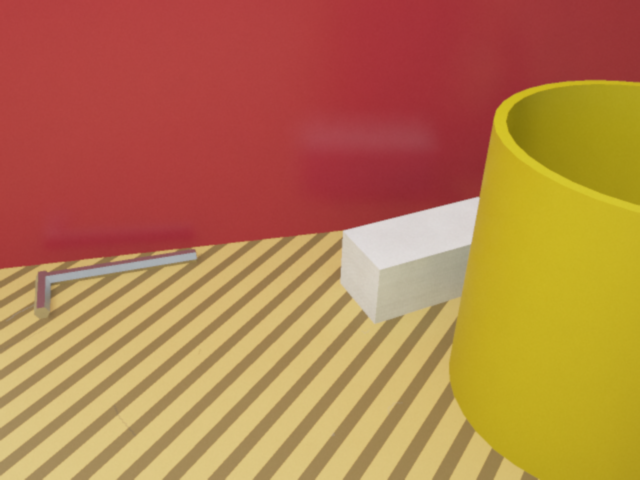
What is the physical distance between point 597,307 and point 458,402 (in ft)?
0.219

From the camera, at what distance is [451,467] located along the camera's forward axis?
0.578 ft

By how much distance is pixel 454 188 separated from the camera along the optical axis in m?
0.277

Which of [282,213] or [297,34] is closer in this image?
[297,34]

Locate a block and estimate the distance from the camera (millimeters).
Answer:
(408,260), 217 millimeters

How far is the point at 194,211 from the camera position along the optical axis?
9.95 inches

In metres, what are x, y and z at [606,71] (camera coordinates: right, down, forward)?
(0.117, -0.069, 0.263)

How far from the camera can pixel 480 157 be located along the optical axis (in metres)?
0.271

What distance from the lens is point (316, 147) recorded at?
25.0cm

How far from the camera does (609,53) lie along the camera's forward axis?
0.258 m

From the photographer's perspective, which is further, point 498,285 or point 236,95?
point 236,95

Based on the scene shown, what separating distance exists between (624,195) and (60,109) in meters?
0.188

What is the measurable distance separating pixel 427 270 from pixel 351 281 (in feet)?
0.094

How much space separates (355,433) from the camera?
0.185 meters

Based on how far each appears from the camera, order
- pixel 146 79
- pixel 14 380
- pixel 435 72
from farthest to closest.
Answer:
1. pixel 435 72
2. pixel 146 79
3. pixel 14 380

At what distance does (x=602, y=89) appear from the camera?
0.617 feet

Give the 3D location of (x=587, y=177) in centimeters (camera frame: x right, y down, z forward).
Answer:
(8.5, -2.0, 20.4)
